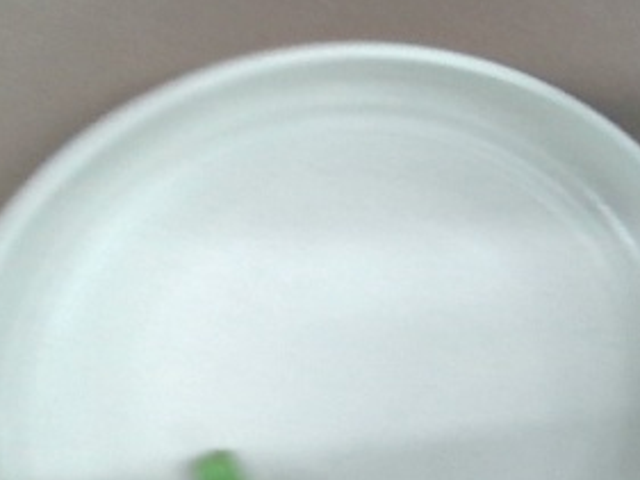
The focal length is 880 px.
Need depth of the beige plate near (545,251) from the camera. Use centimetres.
It's 21.9 cm away.
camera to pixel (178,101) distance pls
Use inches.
Looks like 7.5 in.
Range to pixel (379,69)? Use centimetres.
I'd say 19.5 cm.
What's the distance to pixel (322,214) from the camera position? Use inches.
Approximately 8.5 in.
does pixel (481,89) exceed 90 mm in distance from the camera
Yes
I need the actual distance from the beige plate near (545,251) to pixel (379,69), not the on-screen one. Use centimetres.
Estimated: 6.3 cm.
